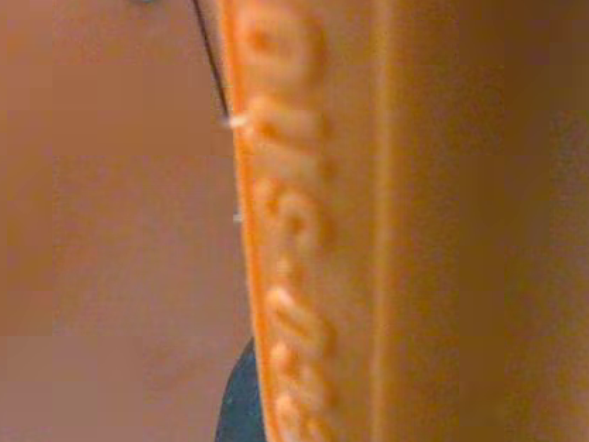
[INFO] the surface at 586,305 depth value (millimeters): 53
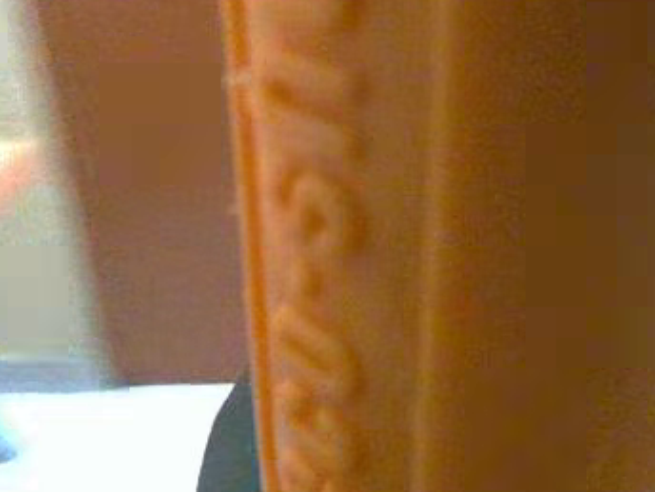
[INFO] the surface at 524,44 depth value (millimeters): 44
